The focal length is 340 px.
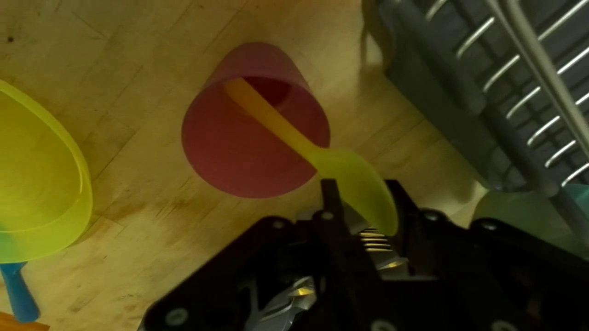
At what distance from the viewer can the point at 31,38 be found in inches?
8.34

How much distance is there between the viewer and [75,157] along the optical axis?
25.6 centimetres

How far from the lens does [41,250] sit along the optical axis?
0.30 meters

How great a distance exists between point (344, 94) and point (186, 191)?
16.1 centimetres

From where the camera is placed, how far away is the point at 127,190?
0.29m

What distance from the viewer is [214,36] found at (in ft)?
0.72

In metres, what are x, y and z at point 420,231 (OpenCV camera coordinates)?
(0.045, 0.024, 0.122)

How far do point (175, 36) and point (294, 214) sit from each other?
0.19 metres

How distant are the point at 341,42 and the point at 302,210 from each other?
161 mm

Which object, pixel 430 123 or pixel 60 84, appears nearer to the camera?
pixel 60 84

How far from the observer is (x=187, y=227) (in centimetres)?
32.6

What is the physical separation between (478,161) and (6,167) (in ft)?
1.25

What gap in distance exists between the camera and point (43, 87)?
231mm

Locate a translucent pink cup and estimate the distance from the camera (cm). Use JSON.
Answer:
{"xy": [248, 151], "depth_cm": 19.6}

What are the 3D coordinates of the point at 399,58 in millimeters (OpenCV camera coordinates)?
(67, -71, 220)

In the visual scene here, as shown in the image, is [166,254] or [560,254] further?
[166,254]

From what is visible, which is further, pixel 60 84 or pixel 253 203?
pixel 253 203

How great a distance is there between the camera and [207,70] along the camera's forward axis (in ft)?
0.77

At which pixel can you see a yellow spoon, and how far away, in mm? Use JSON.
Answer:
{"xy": [354, 172], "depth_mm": 160}
